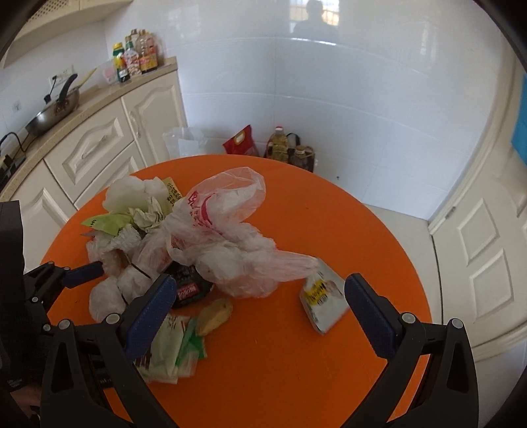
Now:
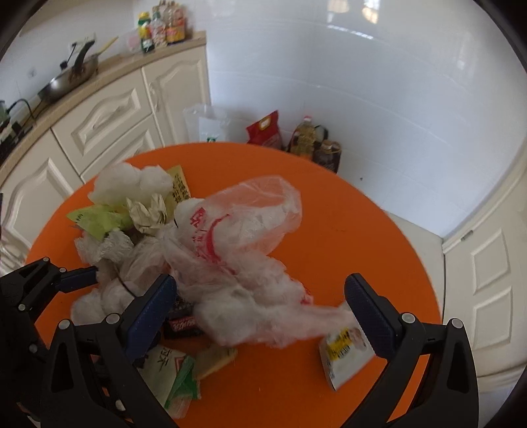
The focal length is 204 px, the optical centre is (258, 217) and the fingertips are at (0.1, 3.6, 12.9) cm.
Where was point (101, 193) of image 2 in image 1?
[114, 200]
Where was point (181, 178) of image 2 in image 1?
[173, 186]
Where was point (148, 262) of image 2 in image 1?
[154, 245]
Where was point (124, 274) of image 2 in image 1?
[135, 259]
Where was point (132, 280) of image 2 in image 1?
[142, 262]
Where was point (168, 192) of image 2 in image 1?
[165, 196]
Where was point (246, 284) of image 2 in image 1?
[231, 240]
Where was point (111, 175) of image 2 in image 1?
[123, 184]
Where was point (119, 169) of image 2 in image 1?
[128, 179]
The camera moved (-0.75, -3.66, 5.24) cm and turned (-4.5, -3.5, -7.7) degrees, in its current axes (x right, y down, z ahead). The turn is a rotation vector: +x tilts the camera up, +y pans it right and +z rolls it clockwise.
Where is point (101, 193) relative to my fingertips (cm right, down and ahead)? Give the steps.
In image 1: (114, 200)
Lens distortion: too large to triangulate
Depth by eye ≈ 16.5 cm
Right of the camera ≈ -16.4 cm
Down from the camera ≈ -2.5 cm
From the fingertips = (right, down, depth) - fingertips = (-16.4, -2.5, 16.5) - (0.1, 3.6, 12.9) = (-16.5, -6.1, 3.6) cm
Would closing now pinch that exact spot? no
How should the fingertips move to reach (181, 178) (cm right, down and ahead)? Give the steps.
In image 1: (173, 186)
Lens distortion: too large to triangulate
Depth by eye ≈ 20.8 cm
Right of the camera ≈ -8.4 cm
Down from the camera ≈ -4.2 cm
From the fingertips = (right, down, depth) - fingertips = (-8.4, -4.2, 20.8) - (0.1, 3.6, 12.9) = (-8.5, -7.8, 7.9) cm
Would closing now pinch that exact spot? no
